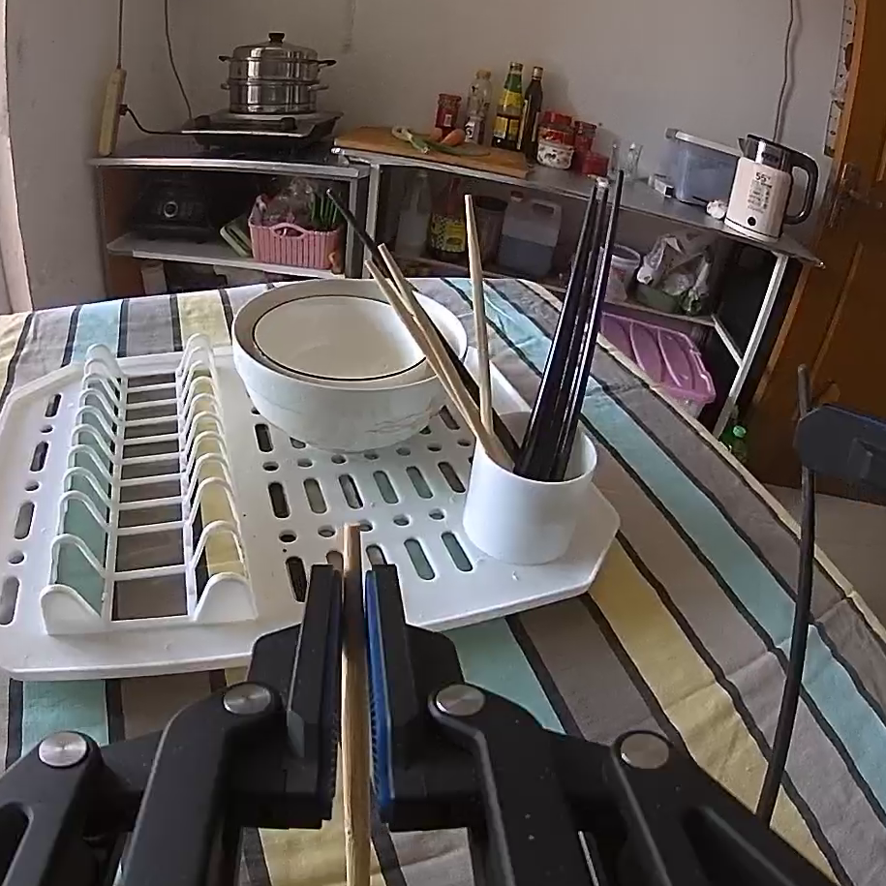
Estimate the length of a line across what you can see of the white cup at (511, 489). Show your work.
True size ~ 6.4 cm
Opposite edges: (468, 481), (583, 503)
Size in pixels = sqrt((583 - 468)**2 + (503 - 481)**2) = 117 px
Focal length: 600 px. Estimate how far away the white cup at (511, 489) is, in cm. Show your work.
Distance = focal length * true size / size in pixels = 600 * 6.4 / 117 = 32.8 cm
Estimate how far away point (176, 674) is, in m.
0.26
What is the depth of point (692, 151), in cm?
123.0
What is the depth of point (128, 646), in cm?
25.7
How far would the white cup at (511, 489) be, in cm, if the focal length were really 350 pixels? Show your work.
Distance = focal length * true size / size in pixels = 350 * 6.4 / 117 = 19.1 cm
